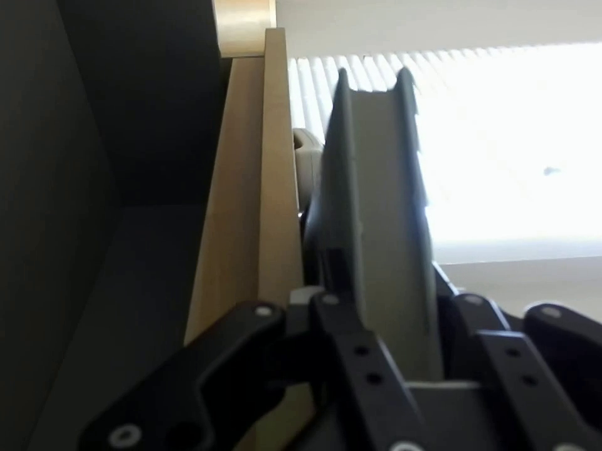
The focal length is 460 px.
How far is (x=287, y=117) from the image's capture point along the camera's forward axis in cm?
36.0

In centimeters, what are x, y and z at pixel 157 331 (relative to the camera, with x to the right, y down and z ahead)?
(-16.5, 12.2, 52.5)

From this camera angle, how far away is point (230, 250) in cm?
28.9

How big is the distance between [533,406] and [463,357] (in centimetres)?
3.0

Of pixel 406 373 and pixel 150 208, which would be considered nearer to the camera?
pixel 406 373

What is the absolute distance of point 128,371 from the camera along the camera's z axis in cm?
48.6

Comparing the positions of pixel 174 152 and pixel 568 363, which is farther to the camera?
pixel 174 152

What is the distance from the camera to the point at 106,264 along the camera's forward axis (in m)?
0.601

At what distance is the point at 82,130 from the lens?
1.755ft

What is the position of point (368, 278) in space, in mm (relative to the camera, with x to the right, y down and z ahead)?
(21, 16, 142)

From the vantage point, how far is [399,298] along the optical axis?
0.141m

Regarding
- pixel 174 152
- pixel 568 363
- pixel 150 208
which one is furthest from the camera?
pixel 150 208

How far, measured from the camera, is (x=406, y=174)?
0.155m

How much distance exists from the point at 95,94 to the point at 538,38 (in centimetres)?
160.9

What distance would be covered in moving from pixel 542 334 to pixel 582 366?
0.011 meters

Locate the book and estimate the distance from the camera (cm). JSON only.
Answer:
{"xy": [386, 182], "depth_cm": 15.3}

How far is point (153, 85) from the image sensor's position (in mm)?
534

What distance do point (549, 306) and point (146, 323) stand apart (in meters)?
0.488
